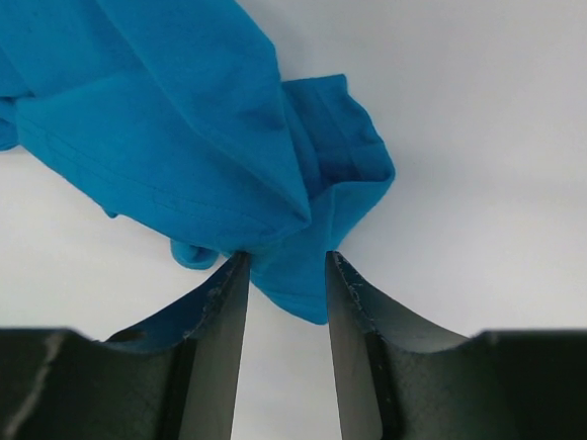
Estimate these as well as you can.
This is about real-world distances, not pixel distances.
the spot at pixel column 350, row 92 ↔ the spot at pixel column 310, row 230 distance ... 6.0 cm
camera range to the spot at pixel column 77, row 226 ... 26.3 cm
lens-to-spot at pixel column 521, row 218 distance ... 16.0 cm
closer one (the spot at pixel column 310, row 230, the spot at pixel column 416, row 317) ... The spot at pixel column 416, row 317
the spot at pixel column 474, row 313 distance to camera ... 18.3 cm
